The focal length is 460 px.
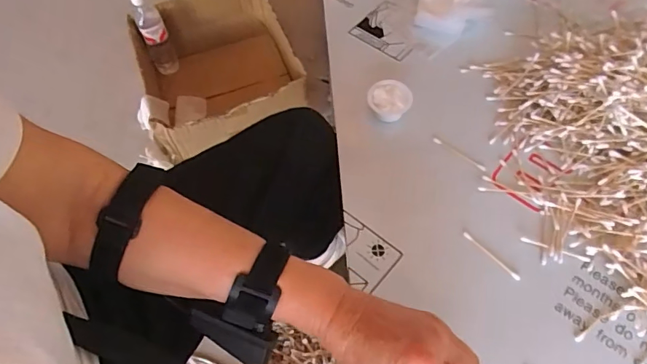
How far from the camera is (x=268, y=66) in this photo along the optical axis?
1307 mm

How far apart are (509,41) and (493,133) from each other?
0.169 meters

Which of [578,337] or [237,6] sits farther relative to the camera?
[237,6]

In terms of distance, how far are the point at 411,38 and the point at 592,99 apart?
0.243 metres

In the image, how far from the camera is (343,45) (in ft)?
2.114

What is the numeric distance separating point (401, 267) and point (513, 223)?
0.132 metres

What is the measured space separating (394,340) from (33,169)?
255mm

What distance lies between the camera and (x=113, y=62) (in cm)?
141.3

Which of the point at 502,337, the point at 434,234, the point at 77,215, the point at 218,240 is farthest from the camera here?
the point at 434,234

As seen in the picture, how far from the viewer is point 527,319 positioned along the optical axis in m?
0.451

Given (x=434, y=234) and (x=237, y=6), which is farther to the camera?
(x=237, y=6)

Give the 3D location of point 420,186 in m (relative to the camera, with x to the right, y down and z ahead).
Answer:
(0.110, 0.005, 0.527)

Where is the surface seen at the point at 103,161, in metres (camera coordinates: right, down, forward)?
(-0.156, -0.015, 0.326)

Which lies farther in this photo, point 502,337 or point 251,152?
point 251,152

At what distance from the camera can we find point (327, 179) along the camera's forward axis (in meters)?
0.532

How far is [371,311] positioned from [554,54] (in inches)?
16.11

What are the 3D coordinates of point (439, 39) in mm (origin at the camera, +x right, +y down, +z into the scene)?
(160, -196, 633)

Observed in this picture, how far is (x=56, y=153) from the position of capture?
29.4 centimetres

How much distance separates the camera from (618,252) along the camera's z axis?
0.464 metres

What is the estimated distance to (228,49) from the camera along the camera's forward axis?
129.7cm

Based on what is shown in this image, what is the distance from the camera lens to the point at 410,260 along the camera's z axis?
0.490 metres

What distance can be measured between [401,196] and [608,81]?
0.258 metres

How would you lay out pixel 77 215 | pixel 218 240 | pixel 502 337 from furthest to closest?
pixel 502 337 → pixel 218 240 → pixel 77 215
